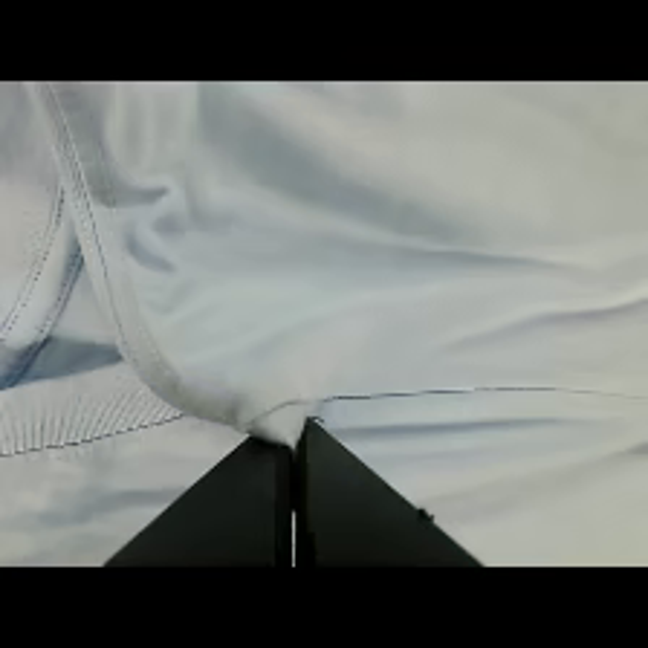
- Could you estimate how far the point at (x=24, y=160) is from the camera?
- 181 mm
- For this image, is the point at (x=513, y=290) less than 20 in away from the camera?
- yes
